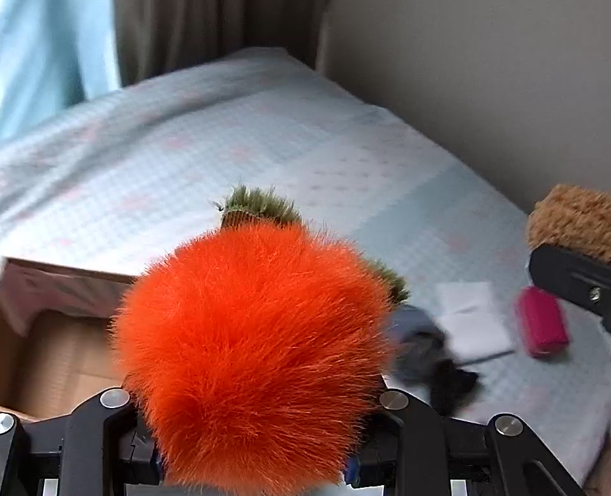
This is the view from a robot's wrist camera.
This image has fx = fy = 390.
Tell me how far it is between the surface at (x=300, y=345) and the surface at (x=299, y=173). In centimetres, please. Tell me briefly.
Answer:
Straight line: 60.4 cm.
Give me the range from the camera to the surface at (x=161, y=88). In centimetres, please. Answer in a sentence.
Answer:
It's 68.5 cm away.
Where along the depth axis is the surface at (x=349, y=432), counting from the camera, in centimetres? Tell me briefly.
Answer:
Around 7.5 cm.
